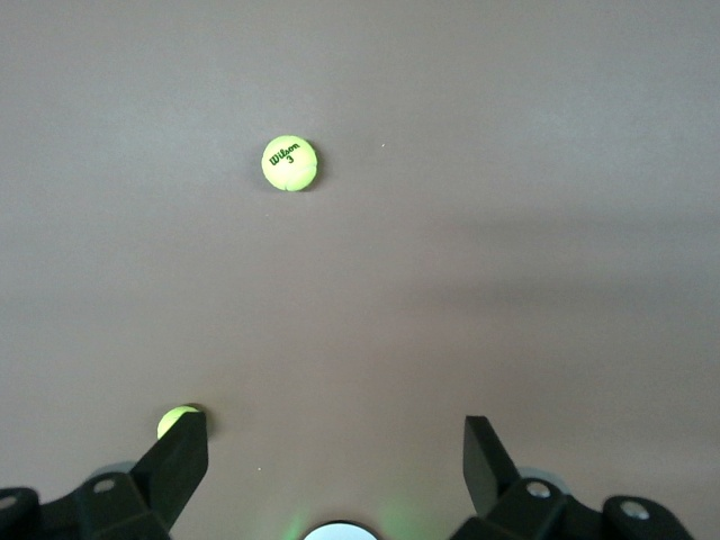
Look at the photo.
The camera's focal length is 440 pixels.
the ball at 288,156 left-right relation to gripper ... Left.
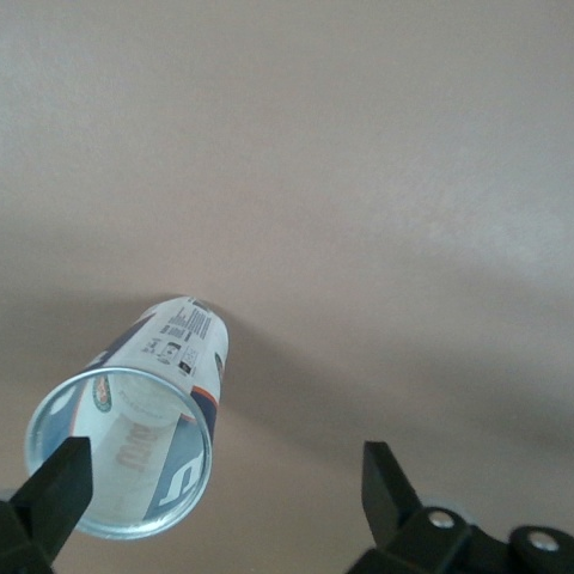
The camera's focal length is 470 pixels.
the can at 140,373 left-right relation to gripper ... Left.
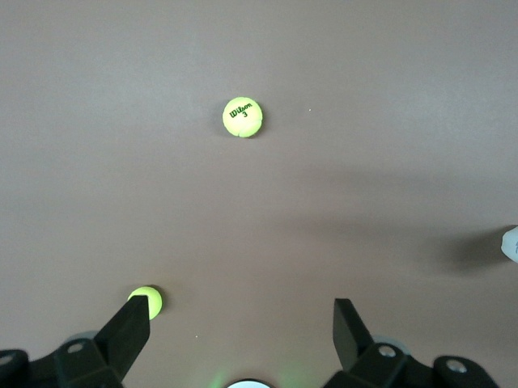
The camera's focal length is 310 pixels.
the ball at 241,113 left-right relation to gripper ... Left.
